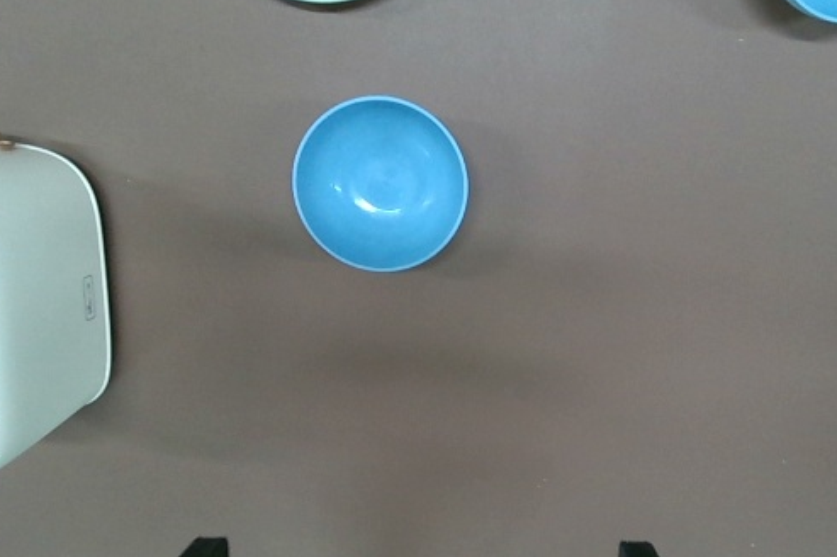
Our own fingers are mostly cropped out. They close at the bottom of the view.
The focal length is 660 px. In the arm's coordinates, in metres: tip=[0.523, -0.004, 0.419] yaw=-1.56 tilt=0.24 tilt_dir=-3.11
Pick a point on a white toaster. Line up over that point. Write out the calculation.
White toaster: pixel (5, 308)
Spot straight below the gripper: (452, 232)
Error right in the picture ≈ -0.301 m
Error up in the picture ≈ -0.027 m
Picture right, in the arm's axes = (cos(yaw), sin(yaw)) = (cos(-1.56), sin(-1.56)) = (0.011, -1.000)
Picture up, in the arm's axes = (-sin(yaw), cos(yaw)) = (1.000, 0.011)
Move = error right × picture right + error up × picture up = -0.301 × (0.011, -1.000) + (-0.027) × (1.000, 0.011) = (-0.030, 0.301) m
Goal = tip + move = (0.523, -0.004) + (-0.030, 0.301) = (0.493, 0.297) m
Distance to move = √((-0.030)² + 0.301²) = 0.302 m
Lined up before moving (within 0.02 m)? 0.302 ≥ 0.02, so no
